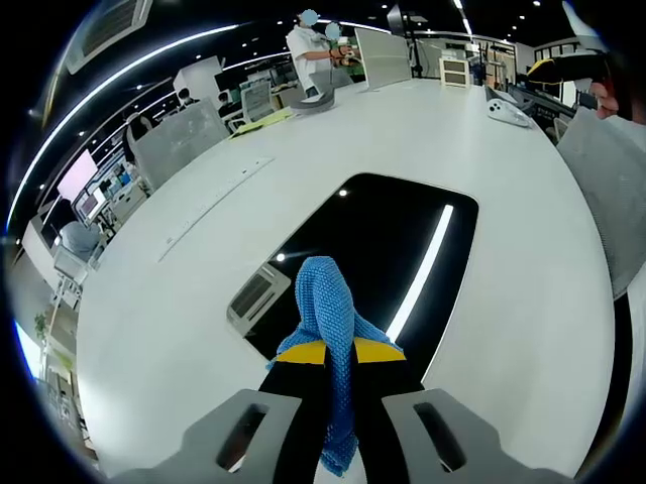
Depth ordering question: the surface at (210, 234) in front of the grey strip at (217, 193) relative to the camera? Answer yes or no. yes
Is it more than 20 inches from the camera to the white table at (203, 303)? Answer yes or no. no
Assess if the surface at (208, 132) is at a larger distance from the camera than the surface at (314, 78). Answer yes or no. no
Pick the farther one: the surface at (183, 146) or the surface at (347, 367). surface at (183, 146)
What depth would a depth sensor at the camera report for the surface at (418, 75) in inches? Digits only. 56.0
The surface at (220, 363): less than 3 inches from camera? Answer yes or no. no
